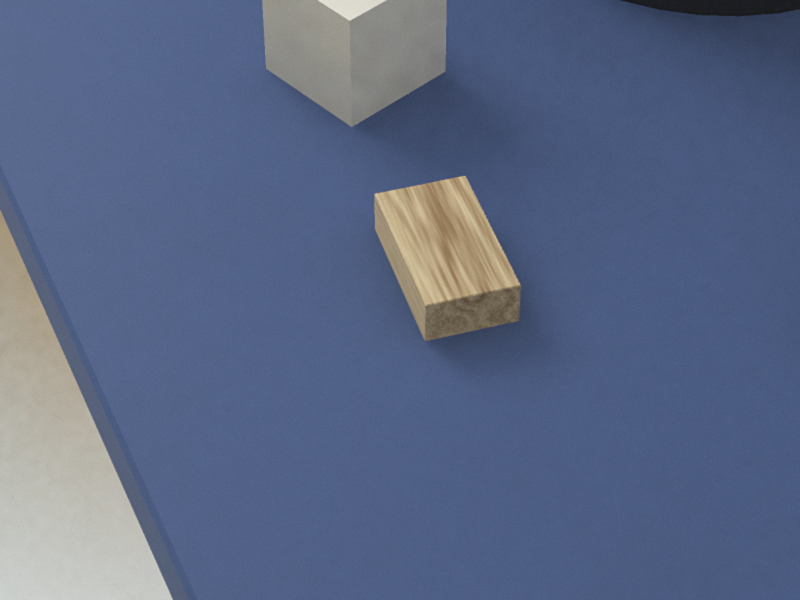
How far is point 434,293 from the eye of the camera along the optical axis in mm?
749

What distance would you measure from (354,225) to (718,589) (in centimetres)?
21.0

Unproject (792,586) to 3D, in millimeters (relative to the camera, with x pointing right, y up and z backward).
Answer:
(125, -91, -677)

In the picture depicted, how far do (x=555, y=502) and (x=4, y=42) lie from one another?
33.0cm

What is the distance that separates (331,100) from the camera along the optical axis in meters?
0.845

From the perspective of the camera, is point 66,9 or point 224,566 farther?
point 66,9

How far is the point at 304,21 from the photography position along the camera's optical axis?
831 millimetres

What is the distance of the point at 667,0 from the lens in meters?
0.895

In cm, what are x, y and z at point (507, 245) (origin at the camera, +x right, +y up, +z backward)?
(4.0, 2.0, -79.3)

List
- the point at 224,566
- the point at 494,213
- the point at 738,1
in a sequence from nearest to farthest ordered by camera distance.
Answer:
the point at 224,566 < the point at 494,213 < the point at 738,1

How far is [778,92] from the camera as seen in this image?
0.859 meters

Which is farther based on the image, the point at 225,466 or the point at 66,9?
the point at 66,9

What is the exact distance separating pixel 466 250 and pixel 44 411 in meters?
1.262

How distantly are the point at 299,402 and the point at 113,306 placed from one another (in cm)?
8.4

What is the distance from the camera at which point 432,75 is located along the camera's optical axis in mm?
864

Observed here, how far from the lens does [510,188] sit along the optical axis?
2.680 ft

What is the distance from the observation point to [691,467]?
2.342 ft
